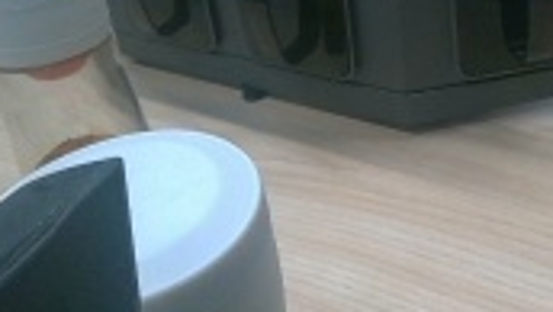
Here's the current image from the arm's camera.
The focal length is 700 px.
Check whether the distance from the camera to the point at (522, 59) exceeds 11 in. Yes.
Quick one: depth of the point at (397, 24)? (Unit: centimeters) 40.2 cm, roughly.
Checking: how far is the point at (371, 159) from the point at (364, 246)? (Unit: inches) roughly 3.2 in
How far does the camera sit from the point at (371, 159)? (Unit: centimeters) It's about 43.1 cm away.
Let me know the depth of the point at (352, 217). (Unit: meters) Close to 0.386 m.
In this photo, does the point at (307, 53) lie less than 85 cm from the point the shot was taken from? Yes.
